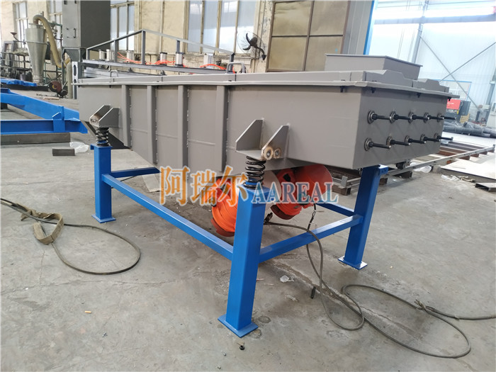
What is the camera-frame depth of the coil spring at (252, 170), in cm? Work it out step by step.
Opposite edges: (255, 159), (252, 189)
Actual size across the view ≈ 15.4 cm
Size in the image = √((255 - 252)² + (189 - 159)²) = 30 px
Focal length ≈ 340 px
Distance from the camera = focal length · actual size / size in the image = 340 · 15.4 / 30 = 174.5 cm
